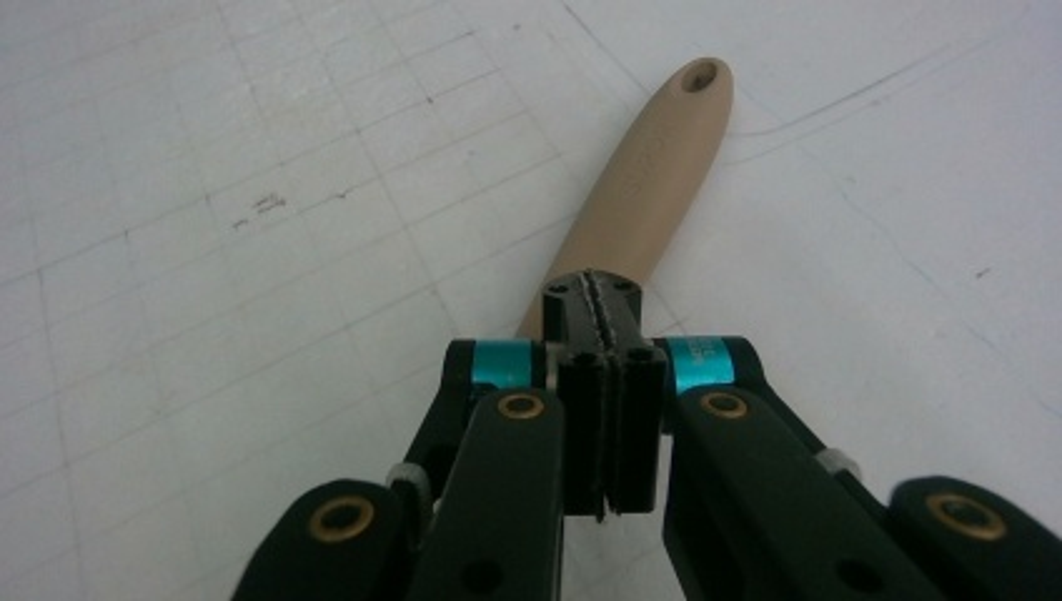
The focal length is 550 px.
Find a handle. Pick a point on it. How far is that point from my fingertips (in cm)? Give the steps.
Where the fingertips would meet: at (573, 331), depth ≈ 11.2 cm
Handle: at (642, 194), depth ≈ 12.8 cm
Forward = object depth - fingertip depth = 12.8 - 11.2 = 1.6 cm
Right of the fingertips ≈ 1.7 cm
Down from the fingertips ≈ -3.1 cm
Straight-line distance = √(forward² + right² + down²) = √(1.6² + 1.7² + (-3.1)²) = 3.9 cm
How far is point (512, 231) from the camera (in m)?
0.14
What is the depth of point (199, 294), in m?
0.14
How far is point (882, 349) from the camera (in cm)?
12.5
